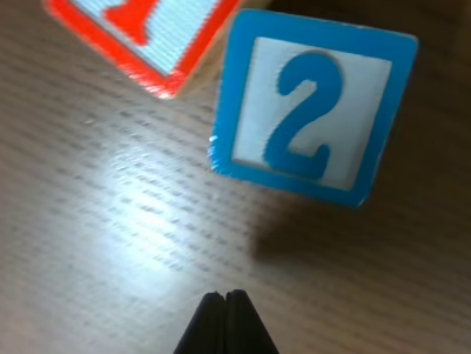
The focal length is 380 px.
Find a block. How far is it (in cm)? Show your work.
Position in the image: (315, 75)
Edges: (221, 82), (391, 123)
Apparent size = √((391 - 221)² + (123 - 82)²) = 175 px
Physical size ≈ 3.0 cm
Distance from the camera = focal length · physical size / apparent size = 380 · 3.0 / 175 = 6.5 cm
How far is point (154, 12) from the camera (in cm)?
6.6
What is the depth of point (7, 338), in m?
0.143
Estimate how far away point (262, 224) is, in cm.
10.6
